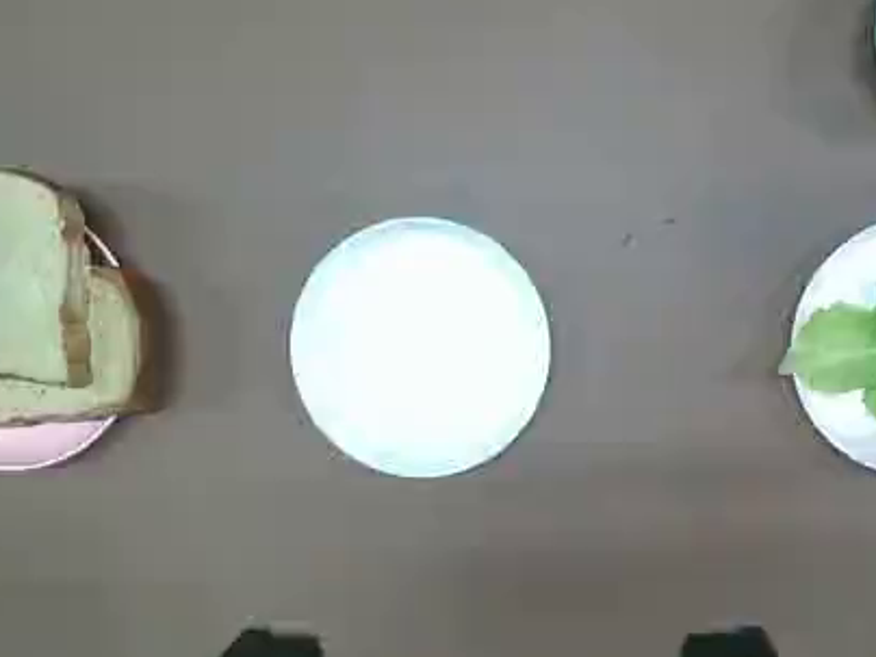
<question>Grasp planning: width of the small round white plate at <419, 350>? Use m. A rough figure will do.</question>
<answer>0.18 meters</answer>
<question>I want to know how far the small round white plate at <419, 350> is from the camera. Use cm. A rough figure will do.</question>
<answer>60 centimeters</answer>
